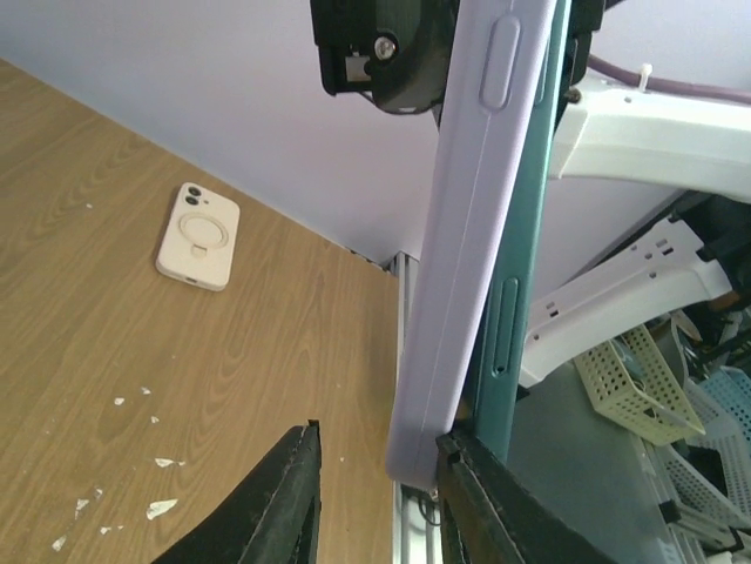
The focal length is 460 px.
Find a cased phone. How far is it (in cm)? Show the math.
Location: (196, 249)
Edges: (168, 226), (234, 247)
Apparent size = sqrt((234 - 168)^2 + (247 - 226)^2) = 69 px
Physical size ≈ 7.4 cm
Distance from the camera = focal length * physical size / apparent size = 460 * 7.4 / 69 = 49.3 cm
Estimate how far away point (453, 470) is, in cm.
7.7
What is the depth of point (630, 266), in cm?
40.2
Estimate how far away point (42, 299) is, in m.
0.386
